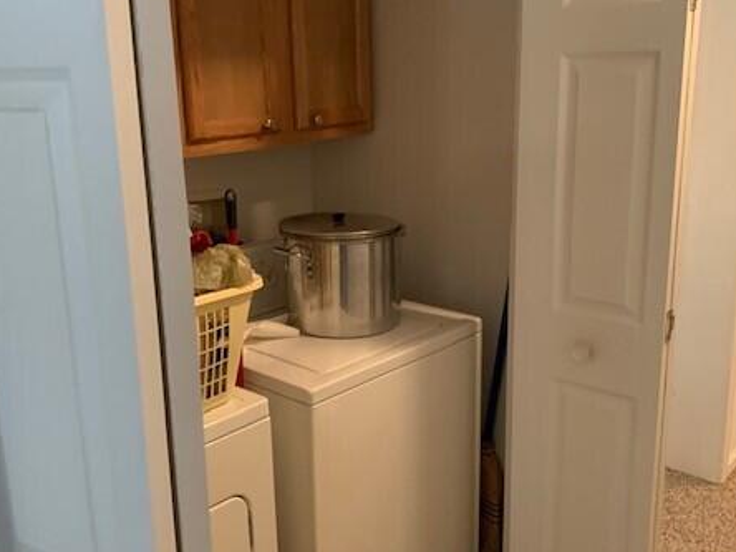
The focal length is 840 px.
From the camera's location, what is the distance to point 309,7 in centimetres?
227

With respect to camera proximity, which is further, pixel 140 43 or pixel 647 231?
pixel 647 231

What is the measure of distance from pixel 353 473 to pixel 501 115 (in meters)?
1.06

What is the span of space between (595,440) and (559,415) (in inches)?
4.1

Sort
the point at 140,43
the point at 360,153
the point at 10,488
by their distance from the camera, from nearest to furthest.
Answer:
the point at 140,43, the point at 10,488, the point at 360,153

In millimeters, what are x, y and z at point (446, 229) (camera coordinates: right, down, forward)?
(235, -139, 2523)

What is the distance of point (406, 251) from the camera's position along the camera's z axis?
8.69ft

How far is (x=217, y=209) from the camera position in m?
2.40

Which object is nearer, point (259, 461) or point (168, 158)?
point (168, 158)

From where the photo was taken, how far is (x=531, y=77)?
1.94 meters

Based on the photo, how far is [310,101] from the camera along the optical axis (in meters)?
2.32

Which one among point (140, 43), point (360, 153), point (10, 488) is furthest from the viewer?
point (360, 153)

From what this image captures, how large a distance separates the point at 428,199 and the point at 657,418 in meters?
0.96

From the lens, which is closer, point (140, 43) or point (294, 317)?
point (140, 43)

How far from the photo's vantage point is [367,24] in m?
2.48

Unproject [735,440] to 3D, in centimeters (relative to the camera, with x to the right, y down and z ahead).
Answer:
(139, 62, 323)

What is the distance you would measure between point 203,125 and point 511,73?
864 mm

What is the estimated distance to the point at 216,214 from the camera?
240 cm

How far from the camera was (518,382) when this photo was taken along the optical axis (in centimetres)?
213

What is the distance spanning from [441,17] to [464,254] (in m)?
0.69

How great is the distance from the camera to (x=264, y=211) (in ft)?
8.34

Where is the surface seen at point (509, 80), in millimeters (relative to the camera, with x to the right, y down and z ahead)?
(388, -537, 2312)

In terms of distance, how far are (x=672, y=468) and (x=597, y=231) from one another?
5.63 ft
